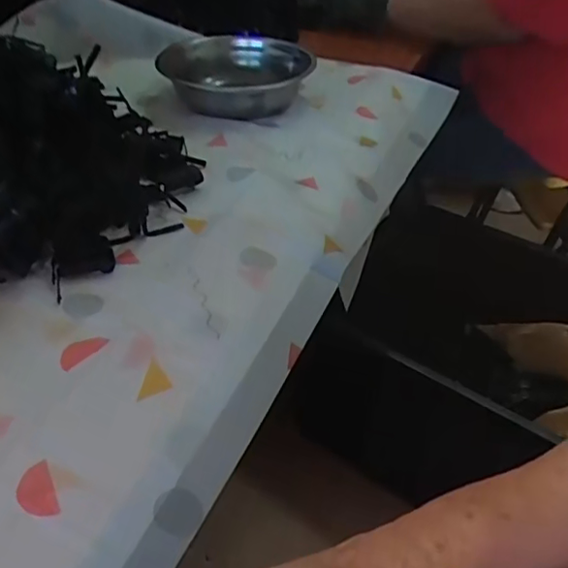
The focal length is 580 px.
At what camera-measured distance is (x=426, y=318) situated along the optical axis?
3.799 feet

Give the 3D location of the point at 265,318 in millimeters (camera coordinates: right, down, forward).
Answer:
(-15, 27, 457)

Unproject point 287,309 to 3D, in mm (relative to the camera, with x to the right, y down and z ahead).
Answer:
(3, 21, 466)

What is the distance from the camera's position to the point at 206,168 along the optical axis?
0.642 meters

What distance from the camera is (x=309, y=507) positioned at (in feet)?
3.066

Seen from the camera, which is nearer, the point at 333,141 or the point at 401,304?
the point at 333,141

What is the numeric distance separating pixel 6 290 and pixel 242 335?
0.203 m

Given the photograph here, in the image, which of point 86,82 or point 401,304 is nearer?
point 86,82

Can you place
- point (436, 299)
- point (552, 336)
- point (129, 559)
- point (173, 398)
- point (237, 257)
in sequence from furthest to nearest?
1. point (436, 299)
2. point (552, 336)
3. point (237, 257)
4. point (173, 398)
5. point (129, 559)

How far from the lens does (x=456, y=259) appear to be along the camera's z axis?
109.3cm

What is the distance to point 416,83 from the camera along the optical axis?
83.3cm

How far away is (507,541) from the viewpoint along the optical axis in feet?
0.798

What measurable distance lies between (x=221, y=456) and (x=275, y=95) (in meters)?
0.499

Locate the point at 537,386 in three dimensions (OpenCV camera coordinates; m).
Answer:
(0.434, 0.175, 0.997)

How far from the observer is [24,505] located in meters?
0.332

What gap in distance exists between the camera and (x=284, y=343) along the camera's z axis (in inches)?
17.85

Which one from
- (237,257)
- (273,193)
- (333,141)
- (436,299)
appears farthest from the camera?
(436,299)

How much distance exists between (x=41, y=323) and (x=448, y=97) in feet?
2.024

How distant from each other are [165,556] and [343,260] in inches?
11.78

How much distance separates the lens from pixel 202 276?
1.600 feet

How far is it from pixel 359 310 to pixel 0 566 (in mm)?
899

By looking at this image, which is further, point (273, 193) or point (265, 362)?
point (273, 193)

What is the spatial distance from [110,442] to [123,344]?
0.280ft
